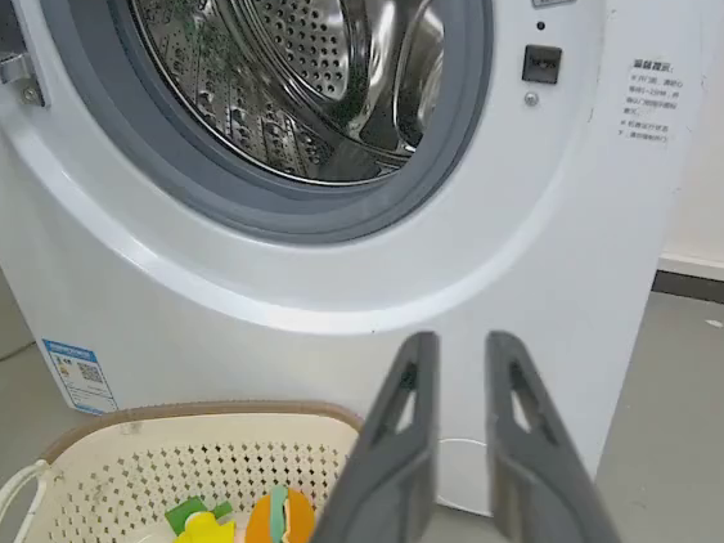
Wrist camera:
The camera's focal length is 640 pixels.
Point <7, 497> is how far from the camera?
52.2 centimetres or so.
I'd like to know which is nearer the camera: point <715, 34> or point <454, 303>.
Closer: point <715, 34>
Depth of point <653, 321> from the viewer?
Looks like 92.7 centimetres.
